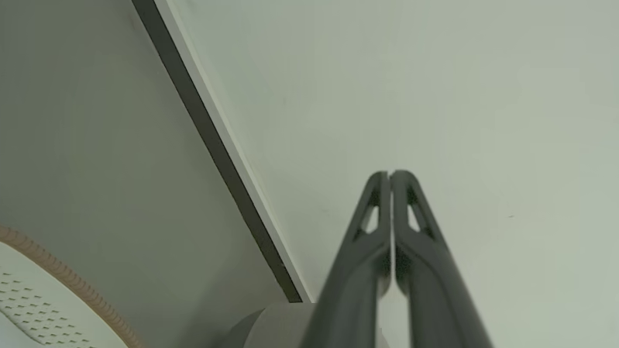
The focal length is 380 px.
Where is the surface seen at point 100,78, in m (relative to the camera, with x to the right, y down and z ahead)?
(-0.313, -0.146, 0.623)

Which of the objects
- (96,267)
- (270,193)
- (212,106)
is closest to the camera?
(96,267)

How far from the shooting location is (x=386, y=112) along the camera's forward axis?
0.685 metres

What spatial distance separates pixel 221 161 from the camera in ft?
2.793

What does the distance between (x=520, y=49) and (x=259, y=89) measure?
18.52 inches

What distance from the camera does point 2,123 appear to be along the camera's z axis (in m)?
0.498

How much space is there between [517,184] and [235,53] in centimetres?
59.6

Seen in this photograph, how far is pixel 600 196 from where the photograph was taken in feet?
2.179

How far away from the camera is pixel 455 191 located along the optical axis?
0.746 meters

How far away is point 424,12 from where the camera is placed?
563 mm

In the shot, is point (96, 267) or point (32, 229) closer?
point (32, 229)

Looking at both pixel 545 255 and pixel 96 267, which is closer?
pixel 96 267

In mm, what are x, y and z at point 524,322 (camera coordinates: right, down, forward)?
(564, 397, 928)

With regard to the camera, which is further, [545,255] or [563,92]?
[545,255]

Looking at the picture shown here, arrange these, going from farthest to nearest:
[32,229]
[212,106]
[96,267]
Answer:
[212,106]
[96,267]
[32,229]

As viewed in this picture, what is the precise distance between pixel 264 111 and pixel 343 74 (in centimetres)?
18.0

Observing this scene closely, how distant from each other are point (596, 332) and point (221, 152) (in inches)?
41.22

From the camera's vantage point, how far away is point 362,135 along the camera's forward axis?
0.727 metres

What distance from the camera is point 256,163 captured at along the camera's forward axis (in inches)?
33.07

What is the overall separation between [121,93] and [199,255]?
330 mm

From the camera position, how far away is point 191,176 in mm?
794

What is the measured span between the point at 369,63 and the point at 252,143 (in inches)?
11.95

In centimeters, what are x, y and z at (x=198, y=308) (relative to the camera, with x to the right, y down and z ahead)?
(-20.5, 25.4, 77.6)
